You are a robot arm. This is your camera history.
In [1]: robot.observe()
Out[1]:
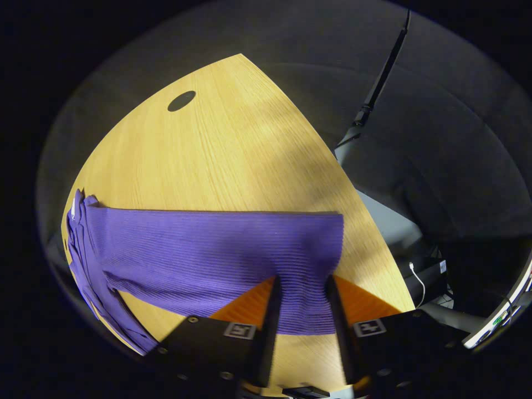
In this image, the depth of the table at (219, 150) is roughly 0.183 m.
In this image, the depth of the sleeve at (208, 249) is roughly 0.158 m.
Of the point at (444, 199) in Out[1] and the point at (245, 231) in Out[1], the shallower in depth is the point at (245, 231) in Out[1].
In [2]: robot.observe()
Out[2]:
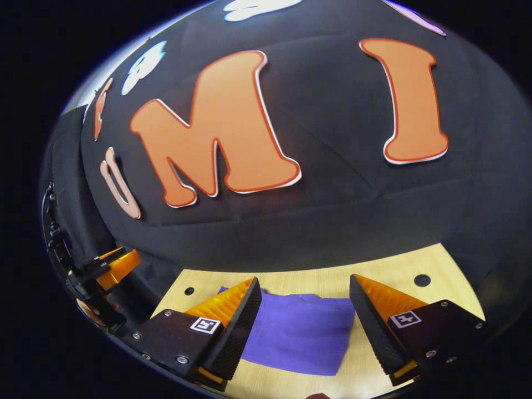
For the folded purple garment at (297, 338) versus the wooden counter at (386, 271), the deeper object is the wooden counter.
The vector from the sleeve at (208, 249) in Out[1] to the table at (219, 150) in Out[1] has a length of 0.115 m.
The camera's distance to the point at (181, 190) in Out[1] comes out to 0.182 m.
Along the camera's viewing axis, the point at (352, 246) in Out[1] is 0.135 m out.
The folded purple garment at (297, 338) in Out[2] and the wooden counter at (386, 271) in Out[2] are 0.341 m apart.
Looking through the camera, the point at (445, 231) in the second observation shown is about 0.328 m away.
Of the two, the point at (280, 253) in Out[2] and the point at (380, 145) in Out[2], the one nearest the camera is the point at (380, 145) in Out[2].
